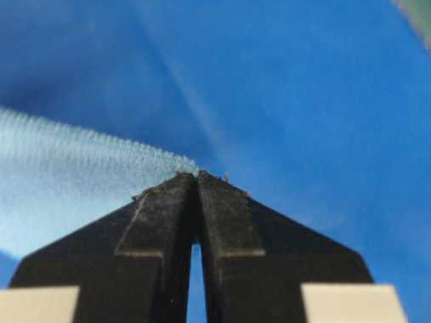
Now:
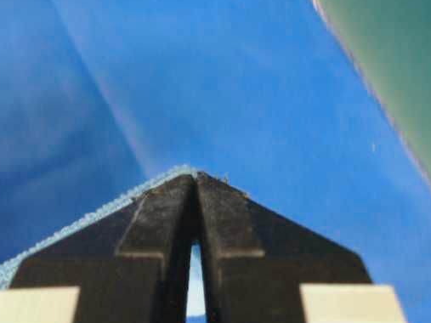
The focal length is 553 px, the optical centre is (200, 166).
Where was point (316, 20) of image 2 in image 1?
[384, 0]
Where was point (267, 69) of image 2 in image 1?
[334, 49]
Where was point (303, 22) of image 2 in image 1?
[371, 2]
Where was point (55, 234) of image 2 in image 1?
hidden
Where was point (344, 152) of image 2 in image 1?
[415, 131]
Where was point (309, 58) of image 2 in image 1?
[378, 37]
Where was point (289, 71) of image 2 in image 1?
[357, 51]
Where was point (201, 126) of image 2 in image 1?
[269, 106]
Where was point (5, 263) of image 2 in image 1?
hidden
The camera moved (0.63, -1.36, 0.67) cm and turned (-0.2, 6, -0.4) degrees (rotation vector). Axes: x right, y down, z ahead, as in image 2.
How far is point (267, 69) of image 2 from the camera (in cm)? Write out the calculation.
Match in image 1: (334, 49)
Lens distortion: small
Corrected for the turn = (334, 49) rotated by (0.2, -6, 0.4) degrees = (275, 50)
Disparity in y = 50 - 69 = -19 px
Pixels from centre = 50 - 166 = -116 px
Depth = (focal length · move down - pixels from centre · move ahead) / disparity = (553 · (-1.36) - (-116) · 0.67) / (-19) = (-752.08 - (-77.72)) / (-19) = -674.36 / (-19) = 35.5 cm
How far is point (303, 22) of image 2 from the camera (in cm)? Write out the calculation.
Match in image 1: (371, 2)
Lens distortion: small
Corrected for the turn = (371, 2) rotated by (0.2, -6, 0.4) degrees = (311, 5)
Disparity in y = 5 - 22 = -17 px
Pixels from centre = 5 - 166 = -161 px
Depth = (focal length · move down - pixels from centre · move ahead) / disparity = (553 · (-1.36) - (-161) · 0.67) / (-17) = (-752.08 - (-107.87)) / (-17) = -644.21 / (-17) = 37.9 cm
